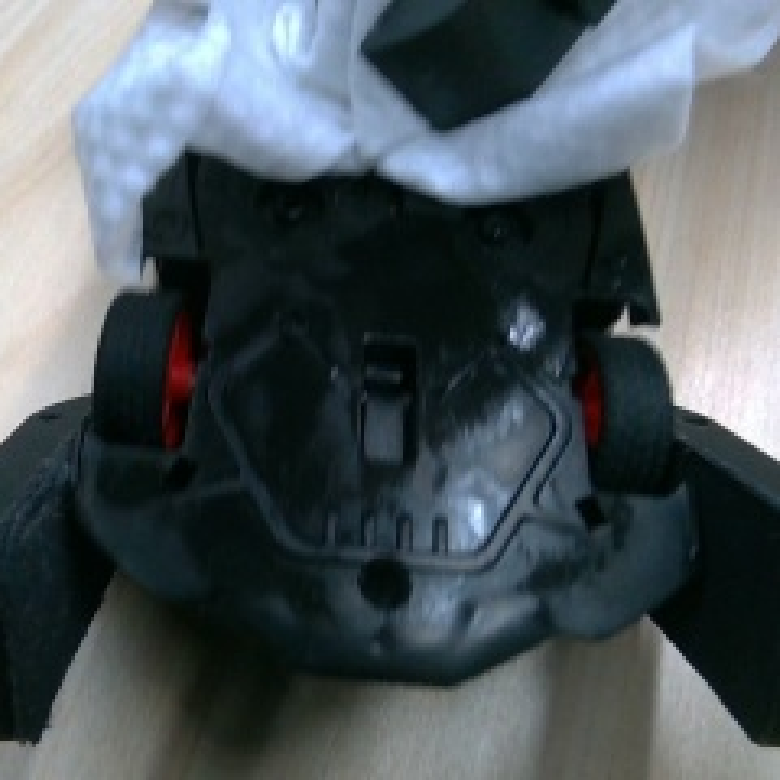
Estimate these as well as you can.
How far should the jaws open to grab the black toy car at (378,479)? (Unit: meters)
Approx. 0.062 meters
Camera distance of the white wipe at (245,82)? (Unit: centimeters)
Approx. 7.2 centimeters
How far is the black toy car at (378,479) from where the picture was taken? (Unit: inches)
Approx. 2.7 inches
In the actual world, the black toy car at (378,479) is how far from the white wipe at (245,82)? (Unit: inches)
Approx. 1.7 inches
